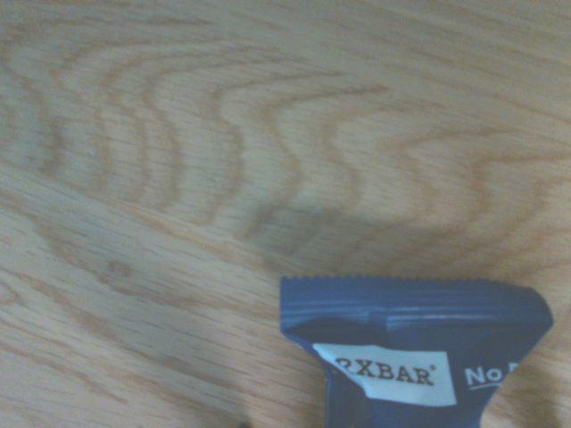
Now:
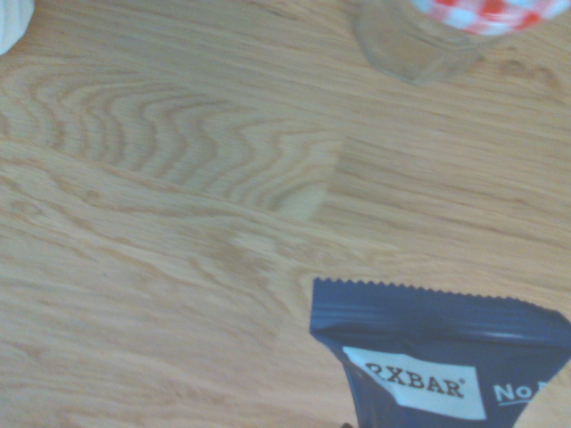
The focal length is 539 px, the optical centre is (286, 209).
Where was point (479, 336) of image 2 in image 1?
moved
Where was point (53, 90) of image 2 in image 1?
[42, 55]
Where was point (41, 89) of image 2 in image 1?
[19, 52]
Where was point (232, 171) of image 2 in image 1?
[393, 231]
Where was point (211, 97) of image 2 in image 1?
[359, 79]
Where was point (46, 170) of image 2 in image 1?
[29, 217]
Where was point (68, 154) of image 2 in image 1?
[71, 186]
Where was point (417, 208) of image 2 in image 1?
out of view
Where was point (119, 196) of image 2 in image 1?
[170, 272]
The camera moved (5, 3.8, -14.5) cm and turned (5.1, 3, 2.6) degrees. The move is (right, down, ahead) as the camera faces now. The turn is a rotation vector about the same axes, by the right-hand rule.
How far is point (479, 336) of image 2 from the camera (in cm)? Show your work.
In image 1: it moved, so can't triangulate
Estimated depth ≈ 12.5 cm
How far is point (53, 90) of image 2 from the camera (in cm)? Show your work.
In image 1: (42, 55)
Lens distortion: small
With the camera's turn undone = (42, 55) rotated by (-5.1, -3, -2.6) degrees = (7, 114)
Parallax in x = 7 - 53 = -46 px
Pixels from centre = 7 - 286 = -279 px
Depth = (focal length · move right - pixels from centre · move ahead) / parallax = (539 · 5 - (-279) · (-14.5)) / (-46) = (2695 - 4045.5) / (-46) = -1350.5 / (-46) = 29.4 cm
